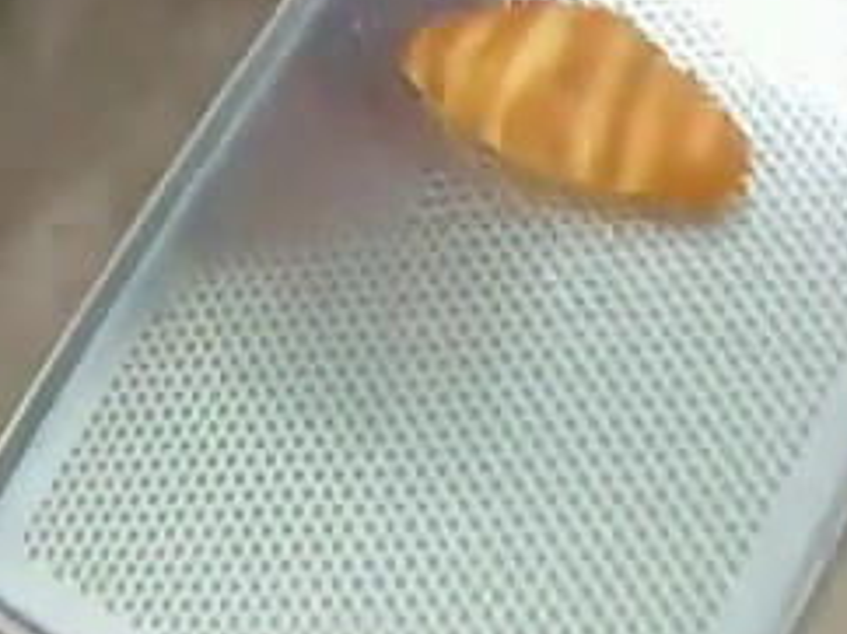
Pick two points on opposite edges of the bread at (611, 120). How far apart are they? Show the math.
Real size ≈ 13.5 cm
Opposite edges: (443, 14), (733, 198)
Size in the image = sqrt((733 - 443)^2 + (198 - 14)^2) = 343 px
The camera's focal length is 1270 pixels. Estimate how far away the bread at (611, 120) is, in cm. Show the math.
Distance from the camera = focal length * real size / size in the image = 1270 * 13.5 / 343 = 50.0 cm
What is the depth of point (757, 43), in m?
0.504
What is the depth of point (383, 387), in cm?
48.6
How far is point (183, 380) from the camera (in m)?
0.500
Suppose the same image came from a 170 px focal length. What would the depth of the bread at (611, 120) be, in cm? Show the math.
Distance from the camera = focal length * real size / size in the image = 170 * 13.5 / 343 = 6.7 cm
